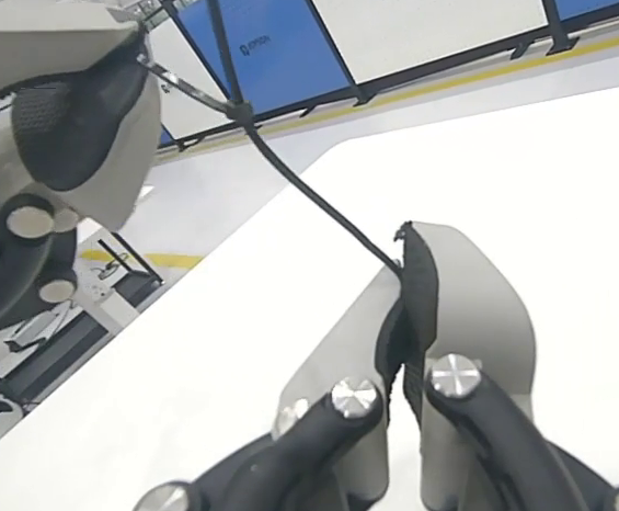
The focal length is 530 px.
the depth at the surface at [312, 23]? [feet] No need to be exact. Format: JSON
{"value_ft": 10}
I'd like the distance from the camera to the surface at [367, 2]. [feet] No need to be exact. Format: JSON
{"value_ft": 9}
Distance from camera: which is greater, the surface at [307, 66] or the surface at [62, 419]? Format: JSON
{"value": "surface at [307, 66]"}
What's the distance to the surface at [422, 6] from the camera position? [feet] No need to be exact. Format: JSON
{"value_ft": 8}
